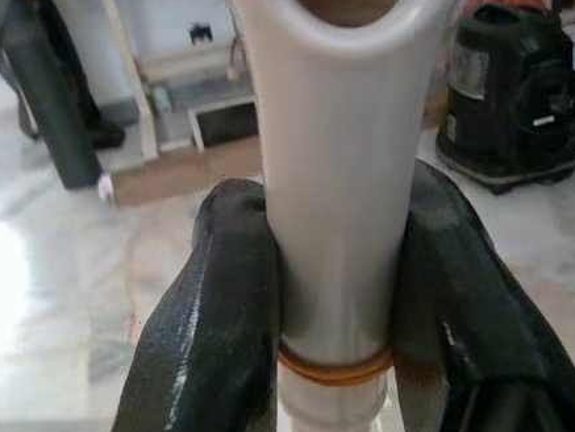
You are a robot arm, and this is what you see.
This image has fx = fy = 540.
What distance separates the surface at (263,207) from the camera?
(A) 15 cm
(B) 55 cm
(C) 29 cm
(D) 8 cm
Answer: (D)
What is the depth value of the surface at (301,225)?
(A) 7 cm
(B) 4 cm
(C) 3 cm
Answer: (A)
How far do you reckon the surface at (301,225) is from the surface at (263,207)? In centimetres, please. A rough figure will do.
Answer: 1 cm.
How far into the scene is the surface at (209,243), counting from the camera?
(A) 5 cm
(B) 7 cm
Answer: (B)
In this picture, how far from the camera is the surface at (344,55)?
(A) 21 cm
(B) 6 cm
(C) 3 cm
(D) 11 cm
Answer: (B)
